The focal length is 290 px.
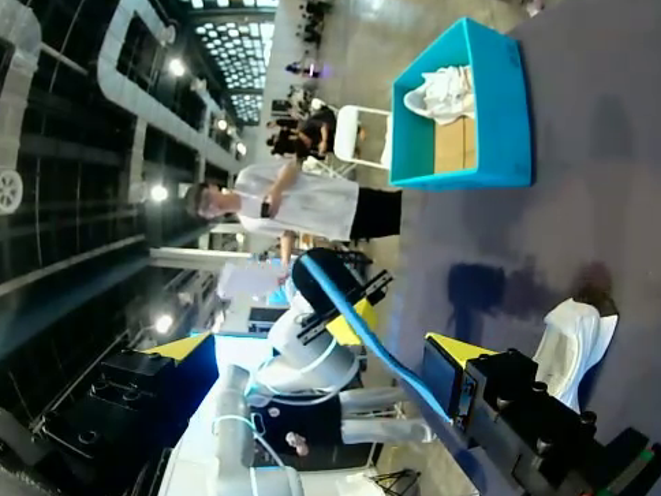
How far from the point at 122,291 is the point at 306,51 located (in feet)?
22.349

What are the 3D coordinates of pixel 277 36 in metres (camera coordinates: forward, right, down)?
(5.592, -1.261, -5.194)

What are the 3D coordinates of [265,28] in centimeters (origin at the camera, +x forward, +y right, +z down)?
(547.1, -157.6, -543.8)

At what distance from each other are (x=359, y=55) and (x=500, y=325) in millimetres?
4807

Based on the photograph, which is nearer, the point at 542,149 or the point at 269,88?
the point at 542,149

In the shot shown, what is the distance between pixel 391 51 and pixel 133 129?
196.04 inches

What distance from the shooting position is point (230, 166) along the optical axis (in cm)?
714.4

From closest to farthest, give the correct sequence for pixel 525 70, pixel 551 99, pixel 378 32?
pixel 551 99 → pixel 525 70 → pixel 378 32

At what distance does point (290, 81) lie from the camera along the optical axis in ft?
20.110

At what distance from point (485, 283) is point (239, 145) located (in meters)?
7.583

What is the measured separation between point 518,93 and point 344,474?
3.689 m

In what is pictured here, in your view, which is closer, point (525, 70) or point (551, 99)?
point (551, 99)

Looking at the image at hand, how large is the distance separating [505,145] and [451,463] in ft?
6.984

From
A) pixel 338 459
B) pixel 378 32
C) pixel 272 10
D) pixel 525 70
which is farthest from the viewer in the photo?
pixel 272 10

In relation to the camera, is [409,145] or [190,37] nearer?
[409,145]

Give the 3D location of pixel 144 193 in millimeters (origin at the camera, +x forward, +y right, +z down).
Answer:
(5124, -3969, -1124)

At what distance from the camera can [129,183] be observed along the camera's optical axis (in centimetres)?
457.5

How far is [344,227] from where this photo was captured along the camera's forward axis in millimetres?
1687

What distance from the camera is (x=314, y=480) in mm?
2497

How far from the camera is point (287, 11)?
5266 mm

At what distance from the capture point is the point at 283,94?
246.27 inches

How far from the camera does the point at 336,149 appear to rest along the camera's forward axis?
2.172m

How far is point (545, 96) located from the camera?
1.125 ft
